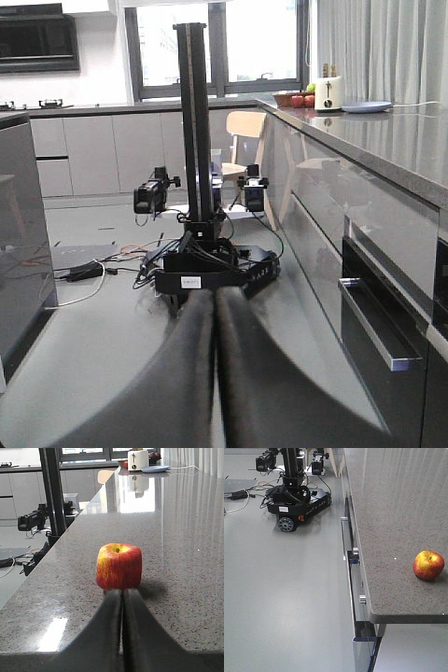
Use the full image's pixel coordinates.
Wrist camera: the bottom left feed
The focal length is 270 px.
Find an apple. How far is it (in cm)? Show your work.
Location: (118, 566)
Edge pixels: (96, 566), (142, 566)
Span in the image = 142 - 96 = 46 px
Actual span ≈ 6.1 cm
Distance = focal length × actual span / span in the image = 270 × 6.1 / 46 = 35.8 cm
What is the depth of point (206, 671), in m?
0.07
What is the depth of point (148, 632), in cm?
8.4
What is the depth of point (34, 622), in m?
0.33
